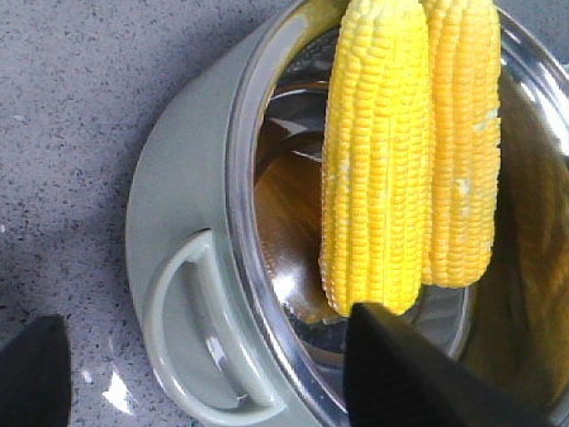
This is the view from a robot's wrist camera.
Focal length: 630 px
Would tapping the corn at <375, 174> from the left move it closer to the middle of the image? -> no
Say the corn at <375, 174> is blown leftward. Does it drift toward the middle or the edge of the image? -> the middle
